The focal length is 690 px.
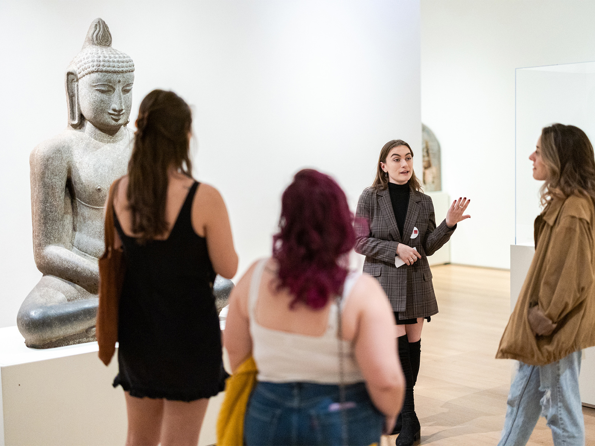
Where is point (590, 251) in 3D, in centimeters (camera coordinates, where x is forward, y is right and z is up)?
(239, 102, -10)

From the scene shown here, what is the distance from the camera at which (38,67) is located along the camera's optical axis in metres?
4.24

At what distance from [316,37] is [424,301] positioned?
2872mm

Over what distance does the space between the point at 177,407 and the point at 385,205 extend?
166cm

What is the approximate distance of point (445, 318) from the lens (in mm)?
6378

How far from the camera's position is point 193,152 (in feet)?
6.91

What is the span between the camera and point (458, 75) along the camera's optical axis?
9481 mm

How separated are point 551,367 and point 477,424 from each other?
52.6 inches

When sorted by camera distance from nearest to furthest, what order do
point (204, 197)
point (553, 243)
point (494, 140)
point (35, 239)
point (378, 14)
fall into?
point (204, 197) < point (553, 243) < point (35, 239) < point (378, 14) < point (494, 140)

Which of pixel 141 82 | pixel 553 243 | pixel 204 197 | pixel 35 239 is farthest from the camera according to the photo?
pixel 141 82

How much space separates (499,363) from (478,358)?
0.58ft

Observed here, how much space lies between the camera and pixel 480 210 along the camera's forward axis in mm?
9361

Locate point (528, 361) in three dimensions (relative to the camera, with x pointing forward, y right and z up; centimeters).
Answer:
(242, 82, -49)

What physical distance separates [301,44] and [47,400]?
11.3 ft

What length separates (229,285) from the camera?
3542 millimetres

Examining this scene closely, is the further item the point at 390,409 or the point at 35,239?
the point at 35,239

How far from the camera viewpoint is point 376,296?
1.52 metres

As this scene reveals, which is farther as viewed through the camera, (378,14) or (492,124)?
(492,124)

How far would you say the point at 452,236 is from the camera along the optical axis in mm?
9950

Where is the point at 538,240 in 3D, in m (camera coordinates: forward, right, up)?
(2.51, 0.89, -0.06)

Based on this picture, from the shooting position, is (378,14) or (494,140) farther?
(494,140)

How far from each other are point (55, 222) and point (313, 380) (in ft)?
7.02

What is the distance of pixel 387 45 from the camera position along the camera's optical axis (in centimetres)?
581
